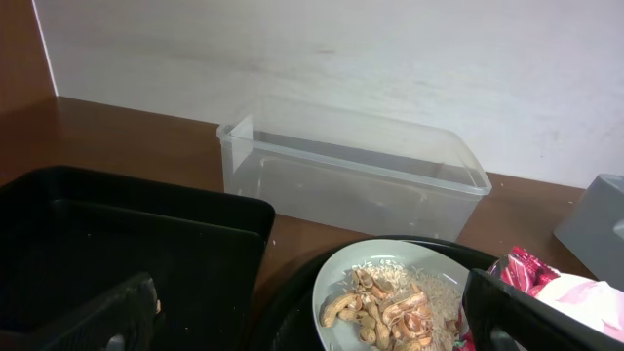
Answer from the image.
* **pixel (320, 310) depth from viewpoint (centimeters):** 28.1
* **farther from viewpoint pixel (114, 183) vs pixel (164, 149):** pixel (164, 149)
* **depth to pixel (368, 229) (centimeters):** 39.4
